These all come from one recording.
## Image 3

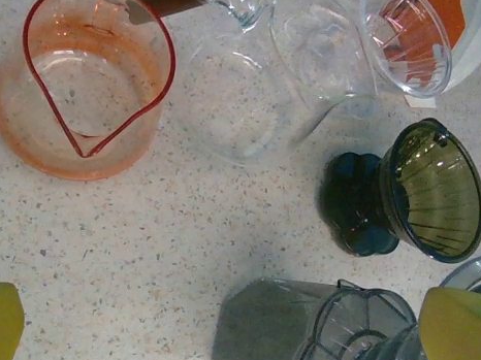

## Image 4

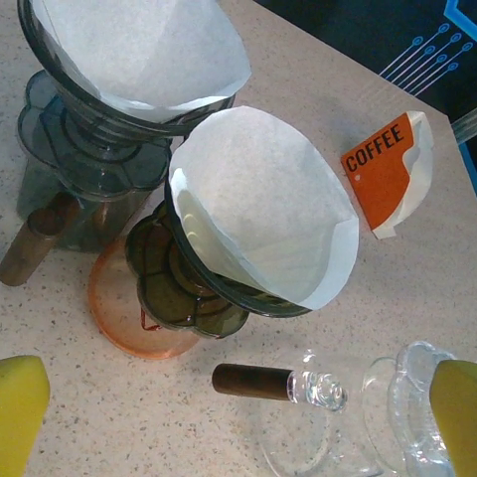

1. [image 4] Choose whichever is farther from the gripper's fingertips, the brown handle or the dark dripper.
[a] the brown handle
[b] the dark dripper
a
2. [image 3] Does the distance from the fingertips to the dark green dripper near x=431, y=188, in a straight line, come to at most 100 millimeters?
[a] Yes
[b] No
b
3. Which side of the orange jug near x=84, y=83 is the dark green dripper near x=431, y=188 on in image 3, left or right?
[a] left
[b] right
b
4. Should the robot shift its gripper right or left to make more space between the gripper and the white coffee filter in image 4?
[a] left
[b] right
a
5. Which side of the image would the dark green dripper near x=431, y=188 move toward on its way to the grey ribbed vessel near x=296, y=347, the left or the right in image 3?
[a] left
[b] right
a
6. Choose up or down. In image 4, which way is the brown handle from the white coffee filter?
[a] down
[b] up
a
